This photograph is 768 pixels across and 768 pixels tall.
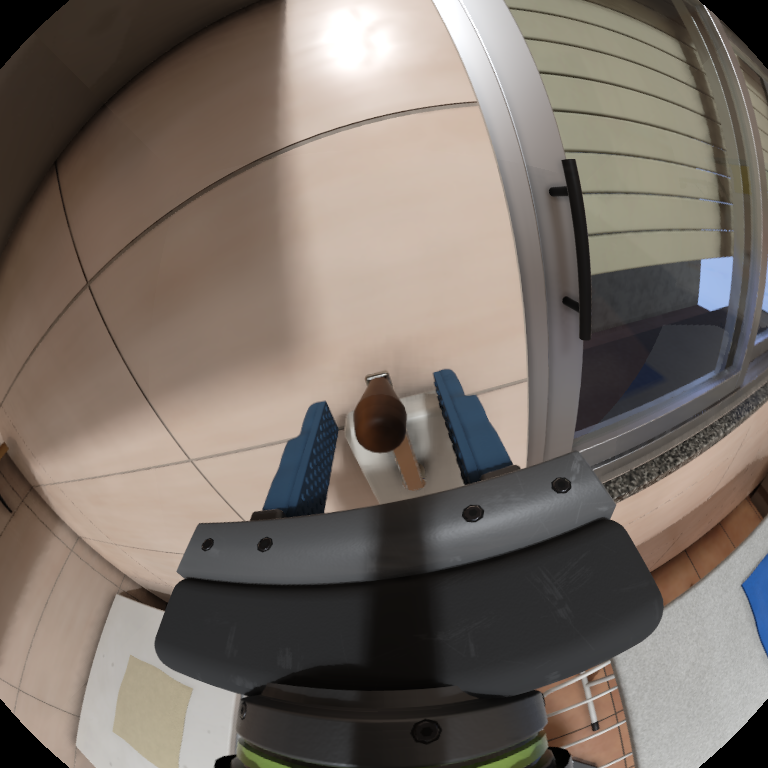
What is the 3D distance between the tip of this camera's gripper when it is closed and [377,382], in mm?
11

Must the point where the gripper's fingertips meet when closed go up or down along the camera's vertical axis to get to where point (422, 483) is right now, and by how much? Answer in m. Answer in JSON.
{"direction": "down", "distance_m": 0.064}

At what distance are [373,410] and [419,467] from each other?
0.108 m

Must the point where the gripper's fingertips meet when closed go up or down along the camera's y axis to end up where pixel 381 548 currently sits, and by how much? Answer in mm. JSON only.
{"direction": "down", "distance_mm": 25}

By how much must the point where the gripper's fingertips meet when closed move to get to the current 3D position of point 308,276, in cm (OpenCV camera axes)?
(-4.8, -7.9, 2.5)

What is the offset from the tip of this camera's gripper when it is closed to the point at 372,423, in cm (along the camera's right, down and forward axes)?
(-0.5, 0.7, -2.9)

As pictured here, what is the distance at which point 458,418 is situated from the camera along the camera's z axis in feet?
0.356

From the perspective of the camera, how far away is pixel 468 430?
0.100m

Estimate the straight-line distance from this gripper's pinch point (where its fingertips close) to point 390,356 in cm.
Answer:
6.4

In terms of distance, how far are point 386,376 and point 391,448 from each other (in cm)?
4.7

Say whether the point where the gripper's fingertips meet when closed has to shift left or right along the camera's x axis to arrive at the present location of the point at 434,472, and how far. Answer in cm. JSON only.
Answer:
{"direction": "right", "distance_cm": 4.1}

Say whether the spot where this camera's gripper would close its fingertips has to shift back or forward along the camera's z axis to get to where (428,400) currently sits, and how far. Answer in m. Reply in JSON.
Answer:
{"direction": "forward", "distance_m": 0.057}

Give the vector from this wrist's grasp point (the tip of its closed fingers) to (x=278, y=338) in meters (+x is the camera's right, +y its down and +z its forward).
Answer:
(-0.074, -0.042, 0.047)

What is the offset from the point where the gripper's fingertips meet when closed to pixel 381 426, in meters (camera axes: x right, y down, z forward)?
(-0.001, 0.009, -0.028)

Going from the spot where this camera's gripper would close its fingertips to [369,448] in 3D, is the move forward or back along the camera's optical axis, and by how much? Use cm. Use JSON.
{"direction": "back", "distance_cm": 2.2}

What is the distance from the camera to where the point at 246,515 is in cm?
31.2

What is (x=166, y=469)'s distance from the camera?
27.4cm

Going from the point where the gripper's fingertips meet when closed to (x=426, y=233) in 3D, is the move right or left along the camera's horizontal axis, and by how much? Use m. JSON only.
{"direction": "right", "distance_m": 0.027}

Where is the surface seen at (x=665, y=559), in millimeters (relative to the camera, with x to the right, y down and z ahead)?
(1194, 745, 701)
